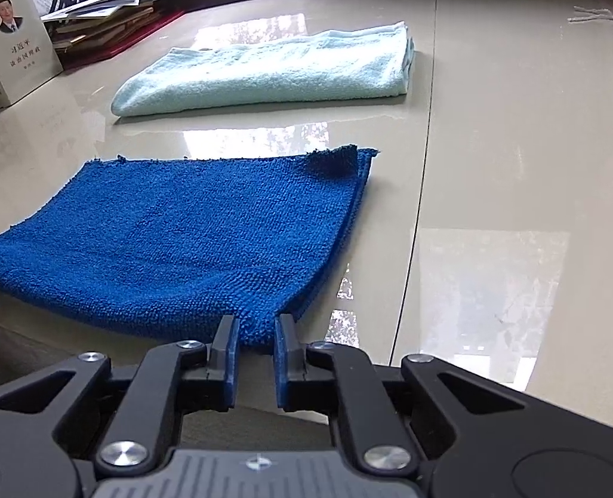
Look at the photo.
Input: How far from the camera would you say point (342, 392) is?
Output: 7.6 centimeters
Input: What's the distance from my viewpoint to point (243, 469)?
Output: 5.6 centimeters
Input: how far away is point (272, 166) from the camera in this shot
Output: 27.3 centimeters
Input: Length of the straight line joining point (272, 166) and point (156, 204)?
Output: 7.5 centimeters
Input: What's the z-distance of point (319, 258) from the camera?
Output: 20.6 centimeters
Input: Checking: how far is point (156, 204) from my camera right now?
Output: 26.0 centimeters
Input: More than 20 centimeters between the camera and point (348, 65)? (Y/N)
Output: Y
